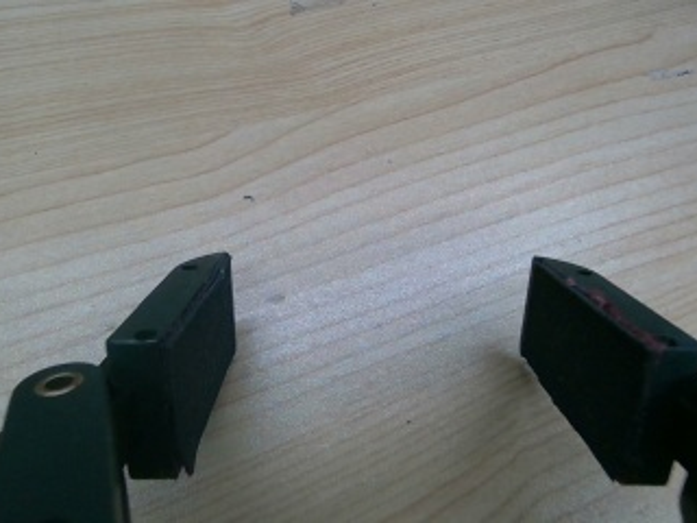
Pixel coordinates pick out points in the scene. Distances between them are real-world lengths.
[request] Tell me how far it is between the point at column 190, row 42 and the point at column 565, row 426.
[reply] 158 millimeters
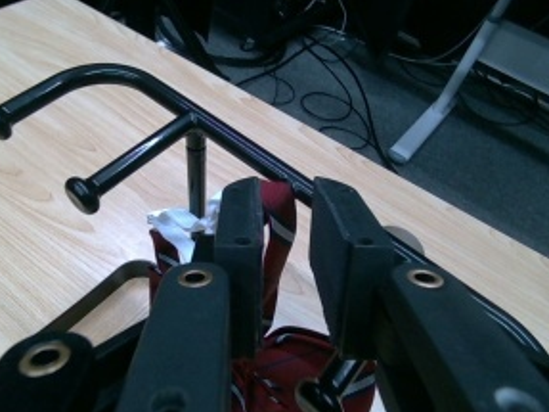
[request] Tell me how far it is between the point at column 381, row 2 and the point at column 444, row 228.
[reply] 1320 millimeters
